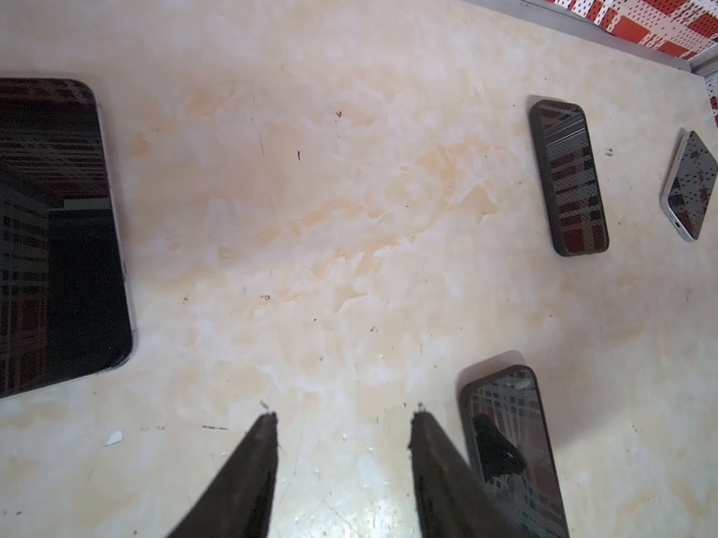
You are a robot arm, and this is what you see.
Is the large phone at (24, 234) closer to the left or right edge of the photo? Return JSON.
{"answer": "left"}

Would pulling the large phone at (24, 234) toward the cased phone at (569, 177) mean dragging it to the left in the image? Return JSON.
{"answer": "no"}

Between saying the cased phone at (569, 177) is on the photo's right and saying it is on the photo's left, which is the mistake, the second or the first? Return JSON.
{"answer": "the second"}

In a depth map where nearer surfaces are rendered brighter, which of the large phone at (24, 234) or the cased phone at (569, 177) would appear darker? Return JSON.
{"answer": "the cased phone"}

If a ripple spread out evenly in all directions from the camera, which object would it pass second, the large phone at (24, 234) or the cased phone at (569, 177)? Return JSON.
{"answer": "the cased phone"}

